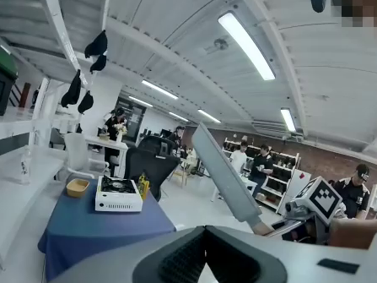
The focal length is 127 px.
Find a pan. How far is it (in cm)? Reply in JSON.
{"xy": [225, 179], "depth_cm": 19.2}
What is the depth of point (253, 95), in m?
2.926
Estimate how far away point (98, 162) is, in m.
1.457
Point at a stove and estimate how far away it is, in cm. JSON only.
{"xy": [118, 194], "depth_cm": 63.7}
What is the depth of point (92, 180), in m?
0.794
